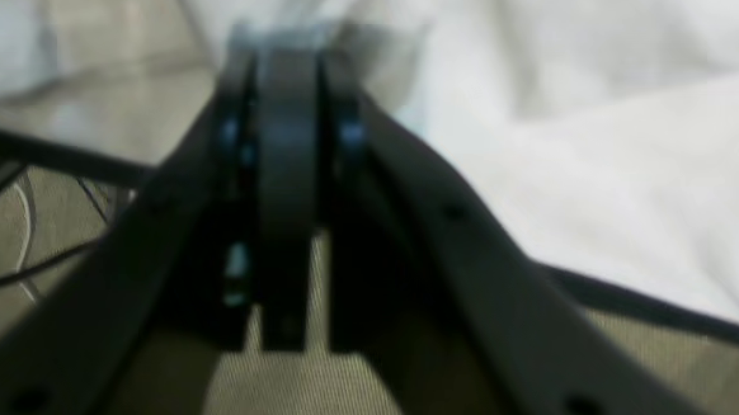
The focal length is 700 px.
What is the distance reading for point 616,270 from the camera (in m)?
0.180

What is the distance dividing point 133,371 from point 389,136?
0.048 meters

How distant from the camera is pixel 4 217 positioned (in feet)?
3.267

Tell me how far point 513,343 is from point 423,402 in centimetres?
2.2

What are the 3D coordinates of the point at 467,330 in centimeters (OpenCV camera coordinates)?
(0.9, 1.2, 6.9)

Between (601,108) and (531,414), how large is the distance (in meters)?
0.117

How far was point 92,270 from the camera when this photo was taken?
2.86 inches

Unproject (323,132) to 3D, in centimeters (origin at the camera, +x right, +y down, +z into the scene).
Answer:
(-0.7, -1.1, 9.7)

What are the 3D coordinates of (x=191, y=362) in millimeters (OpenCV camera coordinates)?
(-22, 19, 86)

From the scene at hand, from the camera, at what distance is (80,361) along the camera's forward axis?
0.062 metres

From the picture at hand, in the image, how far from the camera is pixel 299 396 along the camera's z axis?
1.121 metres

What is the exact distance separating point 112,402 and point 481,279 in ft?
0.125

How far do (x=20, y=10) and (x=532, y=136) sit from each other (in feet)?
0.396

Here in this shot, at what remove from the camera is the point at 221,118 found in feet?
0.312

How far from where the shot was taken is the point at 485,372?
0.065 metres

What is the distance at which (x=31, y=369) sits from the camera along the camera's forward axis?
6.0 centimetres

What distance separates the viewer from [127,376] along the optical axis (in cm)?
6.3
